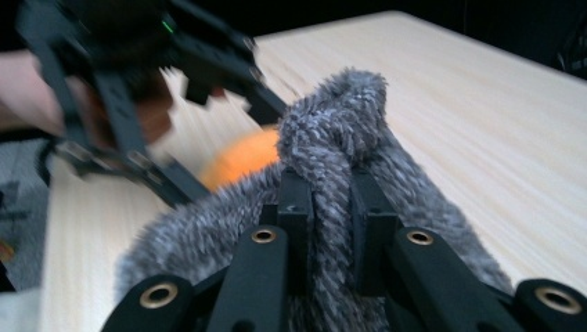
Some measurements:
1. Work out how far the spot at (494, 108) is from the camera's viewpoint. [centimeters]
Estimated at 34.6 cm.
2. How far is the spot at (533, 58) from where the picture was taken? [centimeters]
About 131.2 cm.
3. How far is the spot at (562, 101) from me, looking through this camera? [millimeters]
It's roughly 356 mm from the lens.
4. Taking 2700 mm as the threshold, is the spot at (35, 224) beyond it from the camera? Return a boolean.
false
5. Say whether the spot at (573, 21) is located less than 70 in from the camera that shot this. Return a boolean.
true
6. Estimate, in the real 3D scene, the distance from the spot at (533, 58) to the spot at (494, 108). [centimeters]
Approximately 133.2 cm.
